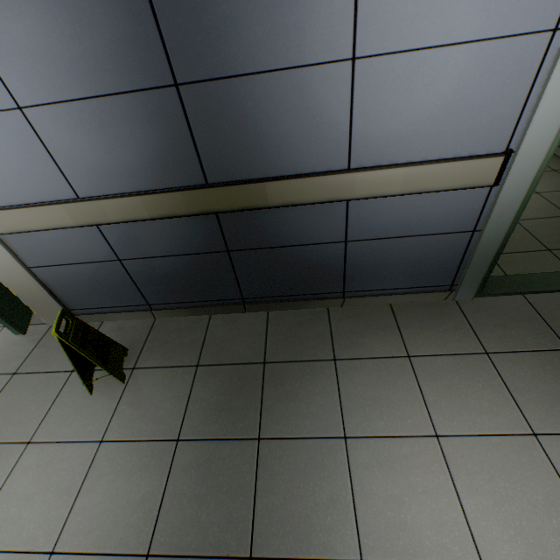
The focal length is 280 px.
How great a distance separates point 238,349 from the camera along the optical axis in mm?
2129

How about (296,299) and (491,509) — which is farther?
(296,299)

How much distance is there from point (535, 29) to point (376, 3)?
671 millimetres

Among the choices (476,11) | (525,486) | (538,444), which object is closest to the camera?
(476,11)

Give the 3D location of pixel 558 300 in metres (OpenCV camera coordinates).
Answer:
(2.09, 0.15, 2.10)

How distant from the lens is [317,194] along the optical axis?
1.61 meters

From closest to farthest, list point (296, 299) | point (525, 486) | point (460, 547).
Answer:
1. point (460, 547)
2. point (525, 486)
3. point (296, 299)

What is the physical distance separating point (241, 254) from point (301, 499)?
57.7 inches

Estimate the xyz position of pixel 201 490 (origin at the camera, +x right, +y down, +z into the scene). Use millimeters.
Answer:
(-420, 1129, 1502)

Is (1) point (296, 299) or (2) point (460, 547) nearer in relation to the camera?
(2) point (460, 547)

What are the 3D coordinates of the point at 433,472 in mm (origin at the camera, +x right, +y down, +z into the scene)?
(789, 987, 1438)

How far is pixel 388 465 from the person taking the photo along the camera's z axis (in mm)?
1480

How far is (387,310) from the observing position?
87.8 inches

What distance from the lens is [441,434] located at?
156cm

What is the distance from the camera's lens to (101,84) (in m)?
1.32

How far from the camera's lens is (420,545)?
4.11 ft

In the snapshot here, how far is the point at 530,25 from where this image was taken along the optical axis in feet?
3.76

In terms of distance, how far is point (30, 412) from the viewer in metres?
1.96

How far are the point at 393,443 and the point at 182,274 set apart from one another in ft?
5.79

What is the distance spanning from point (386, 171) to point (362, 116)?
1.01 feet

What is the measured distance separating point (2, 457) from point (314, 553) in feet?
6.45

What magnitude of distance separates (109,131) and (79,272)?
1.19 meters
